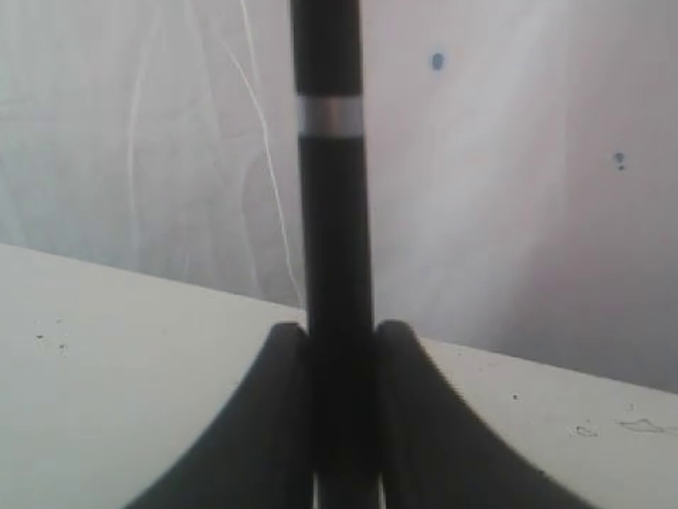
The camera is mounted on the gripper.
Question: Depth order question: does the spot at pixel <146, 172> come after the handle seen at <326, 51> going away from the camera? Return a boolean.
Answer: True

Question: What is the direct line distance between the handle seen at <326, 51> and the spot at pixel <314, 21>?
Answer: About 0.4 centimeters apart.

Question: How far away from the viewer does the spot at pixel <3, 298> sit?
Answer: 48.9 centimeters, roughly.

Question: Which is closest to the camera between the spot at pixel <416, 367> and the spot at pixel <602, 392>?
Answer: The nearer one is the spot at pixel <416, 367>.

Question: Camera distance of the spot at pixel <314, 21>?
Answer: Depth: 9.2 centimeters.

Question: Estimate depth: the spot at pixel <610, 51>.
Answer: 37.0 centimeters from the camera.

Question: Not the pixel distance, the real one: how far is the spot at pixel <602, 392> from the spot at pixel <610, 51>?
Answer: Just about 17.9 centimeters.

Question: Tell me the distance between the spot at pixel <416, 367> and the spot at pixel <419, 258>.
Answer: Approximately 40.6 centimeters.

